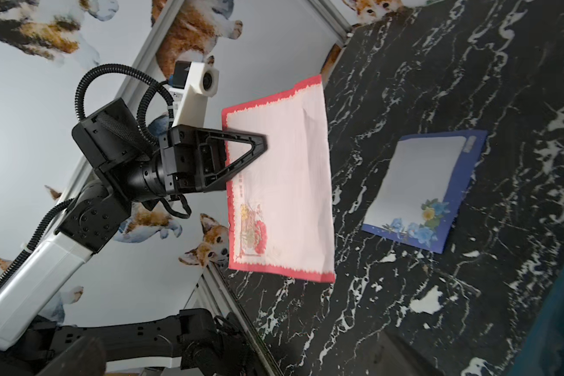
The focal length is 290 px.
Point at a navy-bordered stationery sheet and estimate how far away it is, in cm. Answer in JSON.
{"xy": [412, 212], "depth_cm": 41.9}
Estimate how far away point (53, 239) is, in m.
0.347
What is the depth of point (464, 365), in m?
0.304
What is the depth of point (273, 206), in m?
0.298
